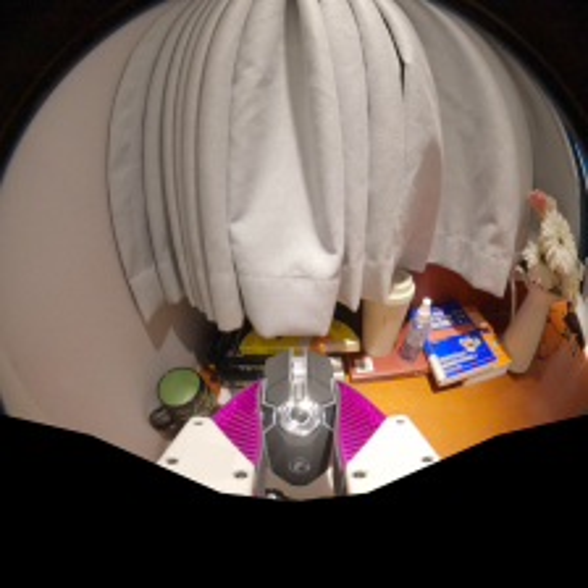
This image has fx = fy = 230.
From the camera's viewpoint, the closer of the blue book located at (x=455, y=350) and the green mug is the green mug.
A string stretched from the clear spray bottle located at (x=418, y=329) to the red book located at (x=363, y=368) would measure 5.0 in.
